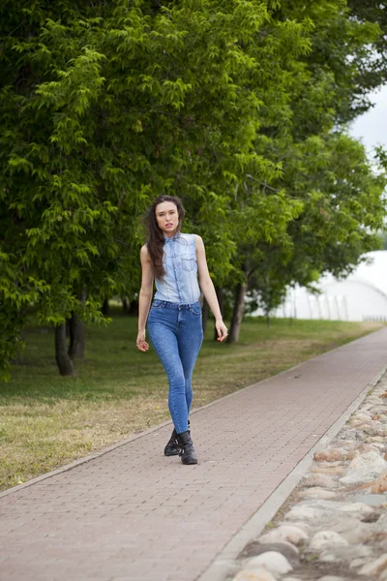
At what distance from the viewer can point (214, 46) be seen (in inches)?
504

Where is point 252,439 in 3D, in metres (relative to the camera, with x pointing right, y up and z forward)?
(0.54, -1.38, 8.87)

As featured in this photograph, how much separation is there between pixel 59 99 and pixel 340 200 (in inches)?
398

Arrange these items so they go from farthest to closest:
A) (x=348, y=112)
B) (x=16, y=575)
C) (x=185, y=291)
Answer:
(x=348, y=112)
(x=185, y=291)
(x=16, y=575)

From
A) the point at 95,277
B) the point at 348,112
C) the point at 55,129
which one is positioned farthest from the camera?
the point at 348,112

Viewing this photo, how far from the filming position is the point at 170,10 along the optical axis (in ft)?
44.5

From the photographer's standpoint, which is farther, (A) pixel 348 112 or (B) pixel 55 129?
(A) pixel 348 112

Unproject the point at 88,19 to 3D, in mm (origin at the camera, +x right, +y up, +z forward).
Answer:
(-1456, 3752, 13250)

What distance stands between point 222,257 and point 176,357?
866cm

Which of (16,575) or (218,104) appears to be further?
(218,104)

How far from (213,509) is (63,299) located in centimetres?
820

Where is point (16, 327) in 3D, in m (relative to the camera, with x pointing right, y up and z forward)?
(-2.64, -0.56, 14.28)

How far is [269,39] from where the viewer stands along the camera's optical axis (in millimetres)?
15281

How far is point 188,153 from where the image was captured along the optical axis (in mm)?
15320

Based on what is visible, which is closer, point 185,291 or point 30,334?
point 185,291

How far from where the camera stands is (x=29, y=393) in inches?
595

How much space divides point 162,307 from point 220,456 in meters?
1.36

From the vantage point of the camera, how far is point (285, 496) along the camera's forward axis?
6145mm

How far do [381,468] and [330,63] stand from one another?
16.6 metres

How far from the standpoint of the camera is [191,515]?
5656 millimetres

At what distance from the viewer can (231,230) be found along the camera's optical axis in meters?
17.7

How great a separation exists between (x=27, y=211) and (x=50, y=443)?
513cm

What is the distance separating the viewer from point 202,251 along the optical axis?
7.63m
